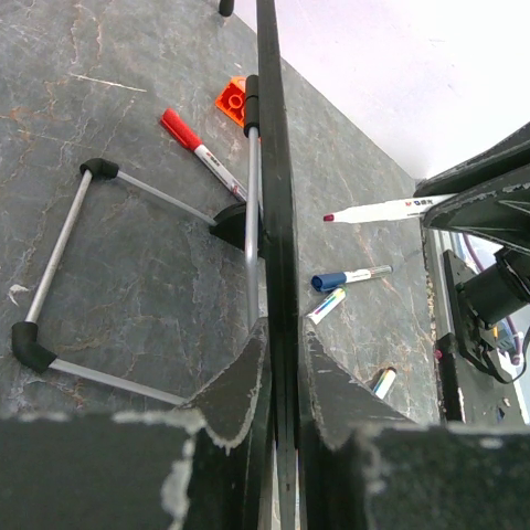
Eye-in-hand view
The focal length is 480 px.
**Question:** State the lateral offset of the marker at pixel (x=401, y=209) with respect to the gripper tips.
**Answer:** right by 0.057 m

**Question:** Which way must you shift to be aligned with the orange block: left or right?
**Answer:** left

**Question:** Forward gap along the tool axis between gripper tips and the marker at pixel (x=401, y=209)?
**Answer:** around 0.097 m

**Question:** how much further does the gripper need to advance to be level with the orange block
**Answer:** around 0.358 m

